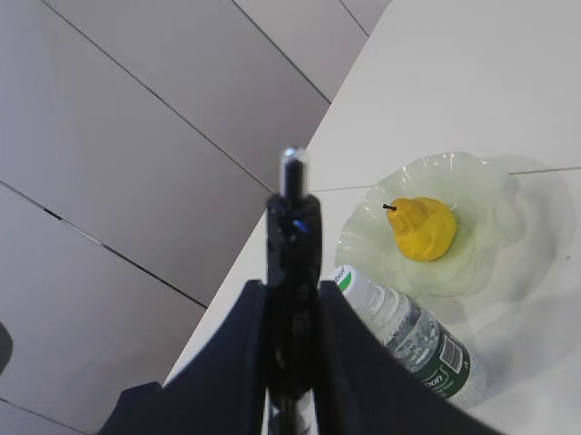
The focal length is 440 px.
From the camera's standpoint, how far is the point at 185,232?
129.9 centimetres

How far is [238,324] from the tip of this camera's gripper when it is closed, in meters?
0.031

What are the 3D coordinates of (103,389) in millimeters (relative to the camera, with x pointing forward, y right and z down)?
(1162, -487, 490)

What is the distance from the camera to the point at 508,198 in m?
0.507

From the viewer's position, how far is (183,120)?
4.331 feet

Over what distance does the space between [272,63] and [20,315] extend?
1.047 metres

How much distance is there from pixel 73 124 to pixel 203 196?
396 mm

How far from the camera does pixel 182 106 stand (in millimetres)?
1318

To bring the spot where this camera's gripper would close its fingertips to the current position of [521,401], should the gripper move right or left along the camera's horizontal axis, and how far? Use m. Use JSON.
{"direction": "right", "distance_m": 0.190}

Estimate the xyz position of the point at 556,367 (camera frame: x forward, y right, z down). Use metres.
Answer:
(0.365, 0.216, 0.137)

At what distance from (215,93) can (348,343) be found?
1369mm

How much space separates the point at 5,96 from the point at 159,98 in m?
0.372

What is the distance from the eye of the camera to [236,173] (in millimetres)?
1412

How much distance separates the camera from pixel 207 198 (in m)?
1.346

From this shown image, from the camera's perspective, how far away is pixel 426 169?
56.1cm

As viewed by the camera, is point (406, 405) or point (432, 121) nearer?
point (406, 405)

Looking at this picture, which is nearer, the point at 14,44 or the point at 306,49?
the point at 14,44

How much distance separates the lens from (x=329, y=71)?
1.533m

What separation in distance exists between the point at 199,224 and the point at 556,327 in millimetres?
1067

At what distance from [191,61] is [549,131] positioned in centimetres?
106.9

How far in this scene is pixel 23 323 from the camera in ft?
3.486

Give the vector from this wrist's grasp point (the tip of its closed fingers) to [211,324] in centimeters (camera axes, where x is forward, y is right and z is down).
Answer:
(67.6, -14.4, 19.8)

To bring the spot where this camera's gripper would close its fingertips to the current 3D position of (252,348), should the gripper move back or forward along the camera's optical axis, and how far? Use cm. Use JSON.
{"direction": "back", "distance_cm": 3.8}

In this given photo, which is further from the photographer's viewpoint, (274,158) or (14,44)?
(274,158)

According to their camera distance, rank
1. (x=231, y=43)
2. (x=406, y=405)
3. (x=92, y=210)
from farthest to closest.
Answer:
(x=231, y=43)
(x=92, y=210)
(x=406, y=405)

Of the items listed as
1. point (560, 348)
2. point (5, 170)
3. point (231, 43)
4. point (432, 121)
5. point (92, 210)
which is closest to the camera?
point (560, 348)

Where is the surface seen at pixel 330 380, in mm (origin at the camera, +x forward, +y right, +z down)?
(81, 7, 33)
